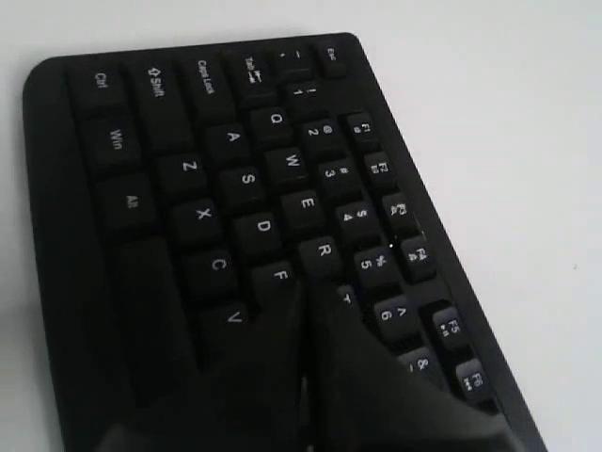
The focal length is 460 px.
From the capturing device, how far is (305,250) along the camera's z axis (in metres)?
0.164

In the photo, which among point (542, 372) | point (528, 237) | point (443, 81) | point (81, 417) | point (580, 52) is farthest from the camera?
point (580, 52)

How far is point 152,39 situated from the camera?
20.2 centimetres

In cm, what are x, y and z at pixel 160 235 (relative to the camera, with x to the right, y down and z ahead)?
(-4.6, 0.9, 15.4)

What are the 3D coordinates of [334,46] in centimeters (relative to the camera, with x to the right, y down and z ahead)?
(1.5, -7.2, 20.8)

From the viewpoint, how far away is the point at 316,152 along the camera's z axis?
181mm

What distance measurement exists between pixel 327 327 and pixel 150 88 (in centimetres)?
12.3

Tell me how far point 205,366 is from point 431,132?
15.6cm

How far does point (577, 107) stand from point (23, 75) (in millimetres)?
283

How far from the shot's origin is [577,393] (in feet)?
0.660

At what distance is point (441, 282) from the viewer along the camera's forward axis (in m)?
0.178

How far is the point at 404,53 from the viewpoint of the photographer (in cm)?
24.7

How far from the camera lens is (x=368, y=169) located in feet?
0.607

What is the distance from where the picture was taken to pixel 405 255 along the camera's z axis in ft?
0.571

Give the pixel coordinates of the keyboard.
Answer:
(187, 170)

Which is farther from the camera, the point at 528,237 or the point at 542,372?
the point at 528,237

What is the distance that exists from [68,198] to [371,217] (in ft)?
0.348

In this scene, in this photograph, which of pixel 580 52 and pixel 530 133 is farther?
pixel 580 52
